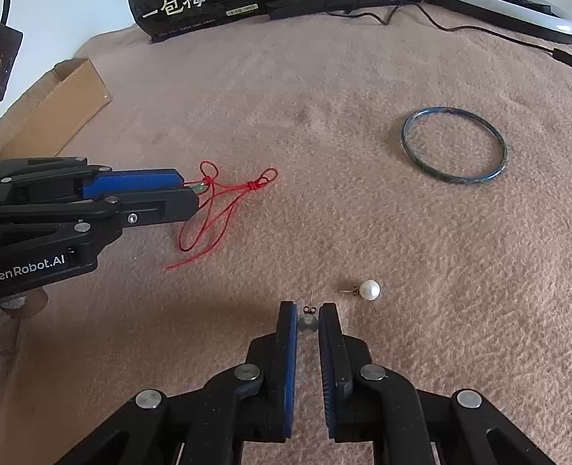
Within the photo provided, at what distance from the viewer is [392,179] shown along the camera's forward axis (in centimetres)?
16.5

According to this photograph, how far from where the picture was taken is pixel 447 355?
0.370 ft

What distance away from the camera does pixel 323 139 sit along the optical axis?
194 millimetres

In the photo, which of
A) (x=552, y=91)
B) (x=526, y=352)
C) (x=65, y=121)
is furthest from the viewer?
(x=65, y=121)

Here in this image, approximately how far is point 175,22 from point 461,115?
431 millimetres

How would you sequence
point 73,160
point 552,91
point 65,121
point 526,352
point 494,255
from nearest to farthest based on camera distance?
point 526,352
point 494,255
point 73,160
point 552,91
point 65,121

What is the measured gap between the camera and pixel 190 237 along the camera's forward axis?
0.569ft

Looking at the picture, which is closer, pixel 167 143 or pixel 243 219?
pixel 243 219

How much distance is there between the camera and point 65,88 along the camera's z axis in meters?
0.26

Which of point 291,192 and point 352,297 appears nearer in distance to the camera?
point 352,297

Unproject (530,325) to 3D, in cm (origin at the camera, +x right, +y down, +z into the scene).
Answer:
(11.0, 4.3, 10.7)

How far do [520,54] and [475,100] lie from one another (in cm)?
13.7

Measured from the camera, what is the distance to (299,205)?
0.17m

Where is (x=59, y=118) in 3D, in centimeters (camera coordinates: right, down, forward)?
(-25.2, -12.3, 26.7)

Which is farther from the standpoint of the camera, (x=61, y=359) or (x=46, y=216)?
(x=61, y=359)

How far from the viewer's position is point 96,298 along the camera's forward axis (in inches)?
6.52

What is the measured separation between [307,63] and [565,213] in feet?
0.78

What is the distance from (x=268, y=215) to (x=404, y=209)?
7.1cm

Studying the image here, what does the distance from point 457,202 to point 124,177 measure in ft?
0.59

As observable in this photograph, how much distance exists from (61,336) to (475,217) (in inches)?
9.90

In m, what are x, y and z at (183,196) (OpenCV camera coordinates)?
(-0.053, -0.018, 0.157)

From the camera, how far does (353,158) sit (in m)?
0.18

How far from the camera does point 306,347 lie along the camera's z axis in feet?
0.43
